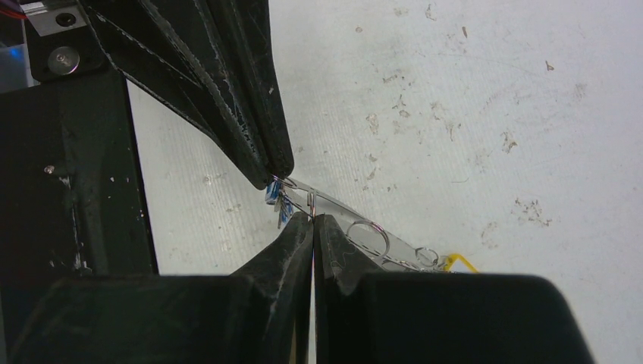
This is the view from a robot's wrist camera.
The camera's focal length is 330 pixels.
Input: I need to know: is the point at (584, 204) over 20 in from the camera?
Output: No.
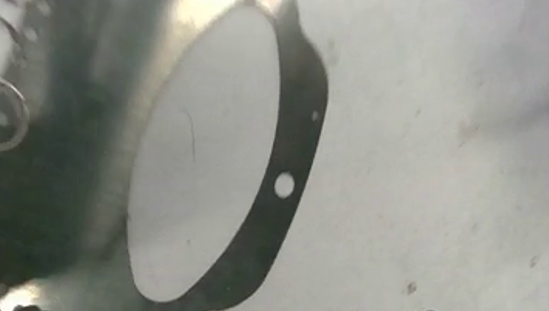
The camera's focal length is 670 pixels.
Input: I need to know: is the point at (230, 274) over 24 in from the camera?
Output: No.
